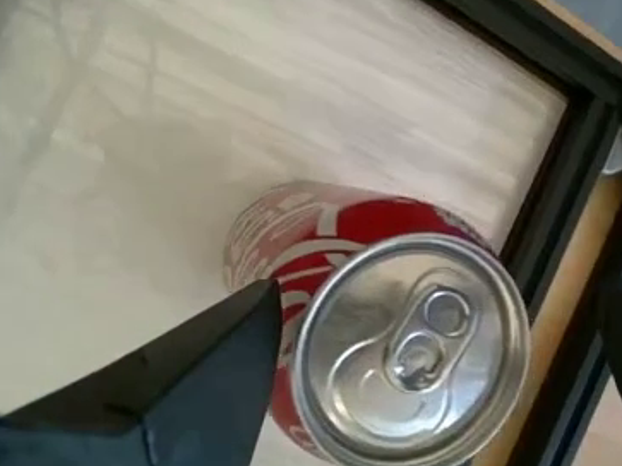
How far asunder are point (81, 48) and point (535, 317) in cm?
20.7

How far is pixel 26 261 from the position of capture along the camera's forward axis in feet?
0.69

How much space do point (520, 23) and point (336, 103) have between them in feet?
0.29

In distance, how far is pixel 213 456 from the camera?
0.256 feet

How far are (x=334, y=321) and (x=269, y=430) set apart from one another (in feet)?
0.48

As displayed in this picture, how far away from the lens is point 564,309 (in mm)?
255

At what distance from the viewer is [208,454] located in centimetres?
7.7

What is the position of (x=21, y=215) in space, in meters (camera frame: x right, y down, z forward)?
(-0.098, -0.006, 0.206)

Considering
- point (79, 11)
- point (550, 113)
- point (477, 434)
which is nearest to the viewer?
point (477, 434)

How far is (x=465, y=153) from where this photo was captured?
0.23m

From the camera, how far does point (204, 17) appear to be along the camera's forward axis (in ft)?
0.68

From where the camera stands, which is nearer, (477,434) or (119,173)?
(477,434)

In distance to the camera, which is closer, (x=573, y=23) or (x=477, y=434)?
(x=477, y=434)

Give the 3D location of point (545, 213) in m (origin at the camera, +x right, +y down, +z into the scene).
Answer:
(0.106, -0.009, 0.238)

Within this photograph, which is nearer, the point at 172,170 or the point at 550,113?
the point at 172,170

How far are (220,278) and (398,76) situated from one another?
10.7cm

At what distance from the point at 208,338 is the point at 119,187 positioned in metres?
0.14

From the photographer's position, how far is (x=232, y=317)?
0.290 feet

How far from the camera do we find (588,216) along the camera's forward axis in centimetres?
25.3

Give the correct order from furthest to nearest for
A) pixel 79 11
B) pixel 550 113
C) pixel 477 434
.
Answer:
1. pixel 550 113
2. pixel 79 11
3. pixel 477 434

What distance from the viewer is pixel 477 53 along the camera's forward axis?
22.8cm

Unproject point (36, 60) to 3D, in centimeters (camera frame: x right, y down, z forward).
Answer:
(-9.1, -5.8, 20.0)

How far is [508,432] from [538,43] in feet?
0.58
